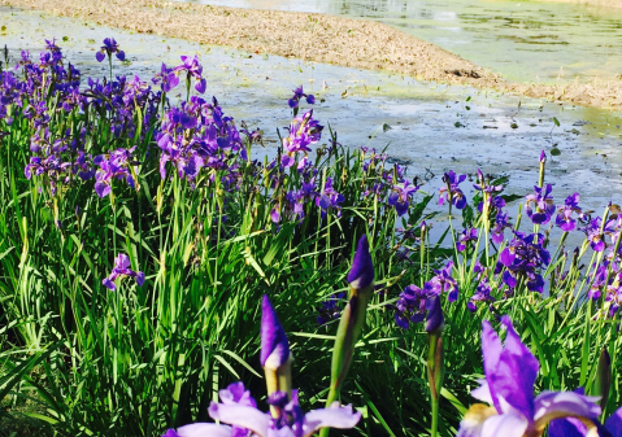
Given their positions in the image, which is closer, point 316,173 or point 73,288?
point 73,288

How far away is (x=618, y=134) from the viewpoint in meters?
9.91

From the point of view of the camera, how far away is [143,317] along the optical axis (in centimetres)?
253

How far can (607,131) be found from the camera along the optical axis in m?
10.0

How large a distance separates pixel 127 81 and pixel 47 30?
40.8ft

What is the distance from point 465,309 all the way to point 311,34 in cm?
1619

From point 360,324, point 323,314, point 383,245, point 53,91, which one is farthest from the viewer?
point 53,91

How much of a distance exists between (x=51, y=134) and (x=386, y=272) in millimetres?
1564

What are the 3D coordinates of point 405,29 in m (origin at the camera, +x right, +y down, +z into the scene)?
(2.42, -4.88, 21.57)

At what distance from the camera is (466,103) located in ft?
37.4

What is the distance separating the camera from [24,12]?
64.4ft

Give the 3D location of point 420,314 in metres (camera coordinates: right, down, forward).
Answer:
(0.37, 0.33, 2.83)

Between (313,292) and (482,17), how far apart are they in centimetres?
2462

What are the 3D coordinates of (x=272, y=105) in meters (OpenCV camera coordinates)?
(-0.49, -1.37, 10.06)

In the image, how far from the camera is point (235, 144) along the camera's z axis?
12.1 feet

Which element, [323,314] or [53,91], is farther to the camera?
[53,91]

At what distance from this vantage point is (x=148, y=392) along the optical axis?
2.39 m

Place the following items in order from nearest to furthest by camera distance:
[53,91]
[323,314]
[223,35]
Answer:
[323,314]
[53,91]
[223,35]

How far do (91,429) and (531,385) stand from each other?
6.48 ft

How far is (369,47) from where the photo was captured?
1634 centimetres

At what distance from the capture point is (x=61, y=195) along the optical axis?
3.33m

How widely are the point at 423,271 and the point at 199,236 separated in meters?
1.02
